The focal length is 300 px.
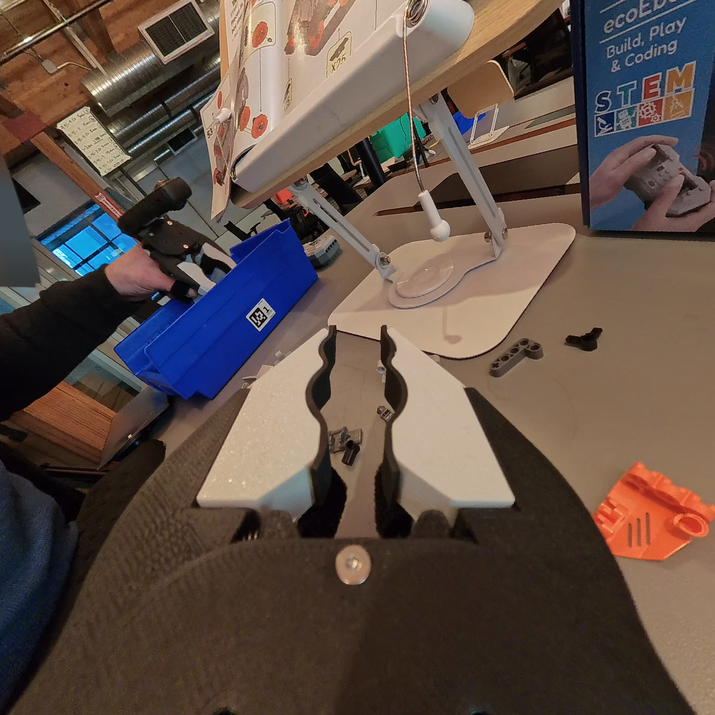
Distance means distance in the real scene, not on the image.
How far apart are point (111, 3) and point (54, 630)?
5.143m

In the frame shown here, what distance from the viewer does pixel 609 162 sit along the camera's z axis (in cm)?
19.9

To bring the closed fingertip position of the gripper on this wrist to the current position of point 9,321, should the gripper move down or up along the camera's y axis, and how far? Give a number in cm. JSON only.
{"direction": "up", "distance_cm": 3.3}

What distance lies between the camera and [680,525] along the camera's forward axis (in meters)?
0.103

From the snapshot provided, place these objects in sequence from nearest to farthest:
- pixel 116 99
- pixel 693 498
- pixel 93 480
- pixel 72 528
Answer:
1. pixel 693 498
2. pixel 72 528
3. pixel 93 480
4. pixel 116 99

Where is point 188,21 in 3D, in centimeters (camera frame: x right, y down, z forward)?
(-168.2, -335.2, 299.5)

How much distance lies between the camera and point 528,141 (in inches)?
17.70

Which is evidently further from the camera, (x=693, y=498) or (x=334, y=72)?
(x=334, y=72)

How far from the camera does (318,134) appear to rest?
0.646ft

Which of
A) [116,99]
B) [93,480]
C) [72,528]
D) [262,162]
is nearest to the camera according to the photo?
[262,162]

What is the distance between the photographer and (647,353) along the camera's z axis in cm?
15.6

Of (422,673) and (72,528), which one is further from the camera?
(72,528)

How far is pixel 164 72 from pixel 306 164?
4703 millimetres

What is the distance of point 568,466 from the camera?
0.141m

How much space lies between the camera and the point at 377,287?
0.366 meters

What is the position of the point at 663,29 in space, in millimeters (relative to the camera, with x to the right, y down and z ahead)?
(150, -160, 147)

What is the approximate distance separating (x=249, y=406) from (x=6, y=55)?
4.086 metres

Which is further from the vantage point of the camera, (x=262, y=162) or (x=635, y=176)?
(x=262, y=162)

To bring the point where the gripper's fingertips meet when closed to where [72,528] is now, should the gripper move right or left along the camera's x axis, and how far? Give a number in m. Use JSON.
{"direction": "left", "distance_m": 0.284}

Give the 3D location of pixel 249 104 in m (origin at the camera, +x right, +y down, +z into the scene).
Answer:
(-0.083, -0.195, 0.231)

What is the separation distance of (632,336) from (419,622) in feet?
0.643

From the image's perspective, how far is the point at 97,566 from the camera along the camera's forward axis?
5.2cm

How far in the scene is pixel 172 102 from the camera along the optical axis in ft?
14.506

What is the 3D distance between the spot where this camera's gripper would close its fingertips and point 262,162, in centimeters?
17.5

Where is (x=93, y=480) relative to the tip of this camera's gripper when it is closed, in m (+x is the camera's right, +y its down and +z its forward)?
(-0.403, 0.202, 0.305)

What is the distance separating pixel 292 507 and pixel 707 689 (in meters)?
0.131

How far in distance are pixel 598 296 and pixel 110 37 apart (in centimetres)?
487.3
